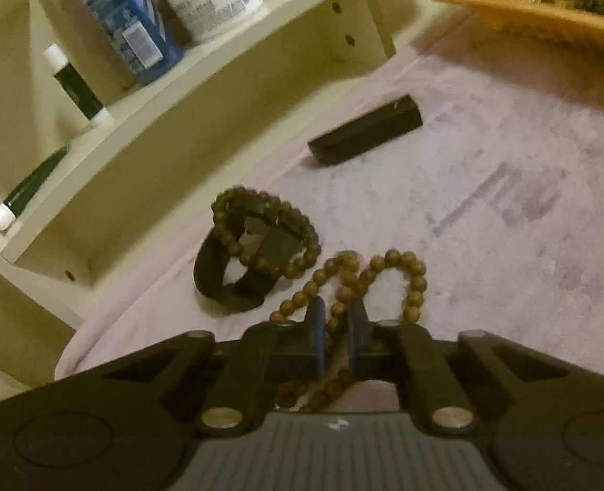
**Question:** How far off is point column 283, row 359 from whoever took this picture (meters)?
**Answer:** 0.094 m

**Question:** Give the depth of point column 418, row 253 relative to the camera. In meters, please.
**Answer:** 0.182 m

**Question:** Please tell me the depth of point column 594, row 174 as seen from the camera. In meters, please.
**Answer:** 0.155 m

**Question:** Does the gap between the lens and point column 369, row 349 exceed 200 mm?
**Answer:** Nope

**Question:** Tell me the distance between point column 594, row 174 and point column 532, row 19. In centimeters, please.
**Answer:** 12.3 cm

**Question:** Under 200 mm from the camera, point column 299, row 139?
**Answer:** Nope

